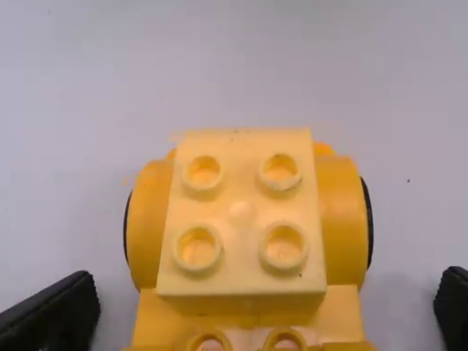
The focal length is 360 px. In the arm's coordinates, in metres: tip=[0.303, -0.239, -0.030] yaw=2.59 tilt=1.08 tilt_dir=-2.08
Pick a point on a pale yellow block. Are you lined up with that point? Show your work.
Pale yellow block: pixel (242, 289)
Spot straight below the gripper: (268, 289)
Gap right in the image ≈ -0.002 m
Gap up in the image ≈ -0.008 m
Image right, in the arm's axes = (cos(yaw), sin(yaw)) = (cos(2.59), sin(2.59)) = (-0.852, 0.524)
Image up, in the arm's axes = (-sin(yaw), cos(yaw)) = (-0.524, -0.852)
Move = gap right * image right + gap up * image up = -0.002 * (-0.852, 0.524) + (-0.008) * (-0.524, -0.852) = (0.006, 0.006) m
New position = tip + move = (0.303, -0.239) + (0.006, 0.006) = (0.309, -0.233) m
Distance to move = sqrt(0.006^2 + 0.006^2) = 0.008 m
Lined up (within 0.02 m)? 0.008 < 0.02, so yes
